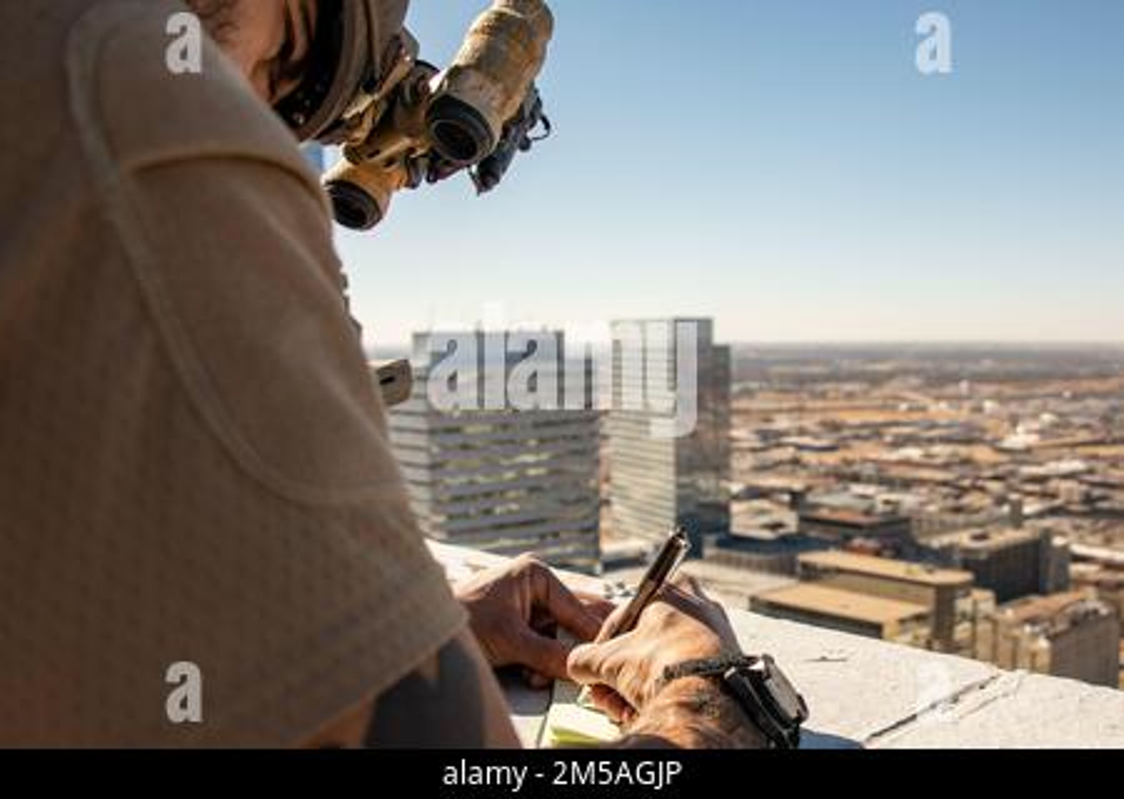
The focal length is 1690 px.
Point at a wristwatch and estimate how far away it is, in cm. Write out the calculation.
Location: (753, 692)
Endpoints: (693, 660), (803, 722)
Apparent size = √((803 - 693)² + (722 - 660)²) = 126 px
Actual size ≈ 7.2 cm
Distance from the camera = focal length · actual size / apparent size = 1690 · 7.2 / 126 = 96.6 cm
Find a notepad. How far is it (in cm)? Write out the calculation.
Location: (575, 720)
Endpoints: (550, 705), (615, 740)
Apparent size = √((615 - 550)² + (740 - 705)²) = 74 px
Actual size ≈ 4.7 cm
Distance from the camera = focal length · actual size / apparent size = 1690 · 4.7 / 74 = 107.3 cm
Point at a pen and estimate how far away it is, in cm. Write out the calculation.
Location: (650, 583)
Endpoints: (605, 640), (685, 533)
Apparent size = √((685 - 605)² + (640 - 533)²) = 134 px
Actual size ≈ 8.6 cm
Distance from the camera = focal length · actual size / apparent size = 1690 · 8.6 / 134 = 108.5 cm
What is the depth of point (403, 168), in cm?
139.2
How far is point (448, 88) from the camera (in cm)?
126.6
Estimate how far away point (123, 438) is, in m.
0.67
